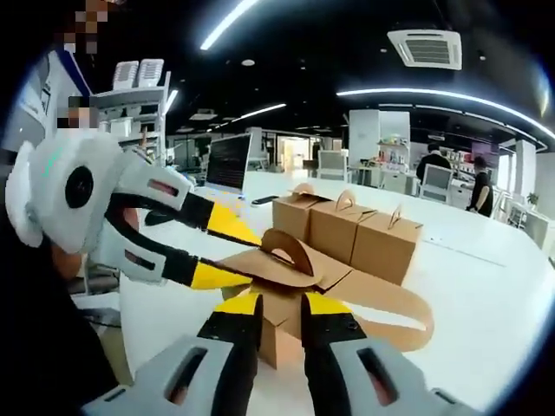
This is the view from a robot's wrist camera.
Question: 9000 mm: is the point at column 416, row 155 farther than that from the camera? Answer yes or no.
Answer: No.

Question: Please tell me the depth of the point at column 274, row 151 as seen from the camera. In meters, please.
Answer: 5.396 m from the camera.

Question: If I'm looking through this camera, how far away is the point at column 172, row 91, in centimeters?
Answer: Somewhere near 290.1 cm.

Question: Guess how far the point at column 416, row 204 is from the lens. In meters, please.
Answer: Its depth is about 0.690 m.

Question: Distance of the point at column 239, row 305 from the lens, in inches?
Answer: 3.5 in.

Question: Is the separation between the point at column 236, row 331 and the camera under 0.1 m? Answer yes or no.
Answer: Yes.

